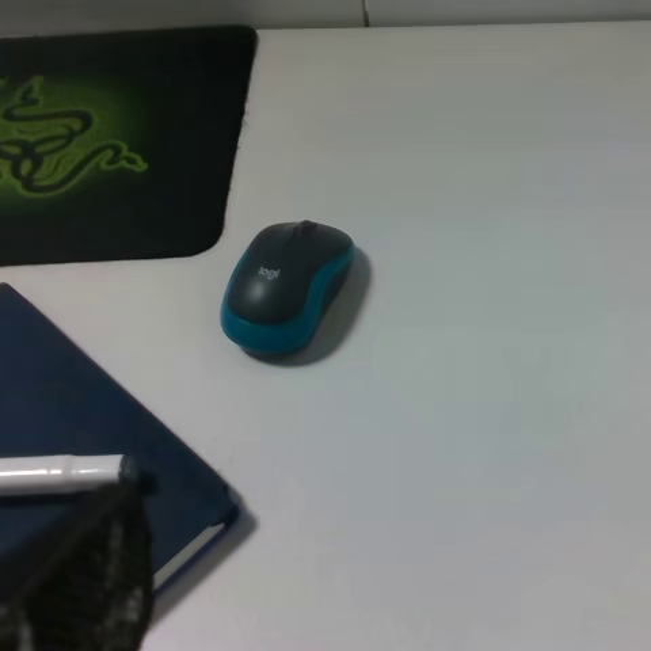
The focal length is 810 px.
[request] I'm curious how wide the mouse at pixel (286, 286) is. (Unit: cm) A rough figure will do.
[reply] 5 cm
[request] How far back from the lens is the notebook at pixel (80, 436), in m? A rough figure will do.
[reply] 0.41 m
